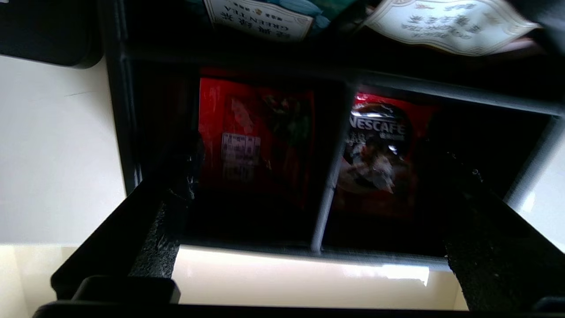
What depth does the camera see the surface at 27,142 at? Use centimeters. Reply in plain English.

That's 16.0 cm.

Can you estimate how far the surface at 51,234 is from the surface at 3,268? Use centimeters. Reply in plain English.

Roughly 20.9 cm in a straight line.

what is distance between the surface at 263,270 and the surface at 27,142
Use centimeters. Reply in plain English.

Looks like 24.3 cm.

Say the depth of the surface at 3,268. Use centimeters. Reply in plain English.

29.7 cm.

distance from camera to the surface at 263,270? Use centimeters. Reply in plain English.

Roughly 31.9 cm.

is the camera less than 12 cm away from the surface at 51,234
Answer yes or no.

no

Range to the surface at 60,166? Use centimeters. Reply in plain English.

I'd say 16.3 cm.

